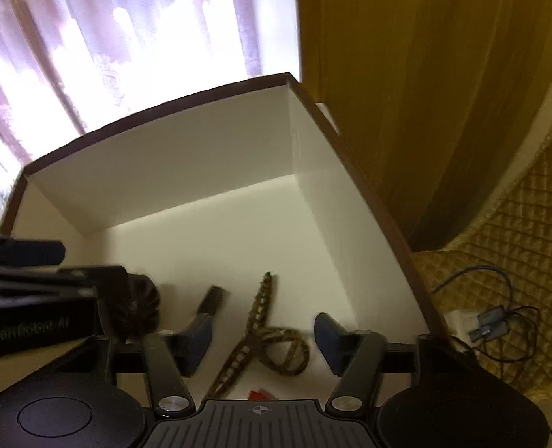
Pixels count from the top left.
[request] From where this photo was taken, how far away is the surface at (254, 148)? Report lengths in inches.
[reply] The camera is 10.0 in from the surface at (254, 148).
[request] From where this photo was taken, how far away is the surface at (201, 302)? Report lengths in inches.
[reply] The camera is 8.8 in from the surface at (201, 302).
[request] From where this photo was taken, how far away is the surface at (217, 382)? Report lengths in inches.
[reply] The camera is 7.2 in from the surface at (217, 382).
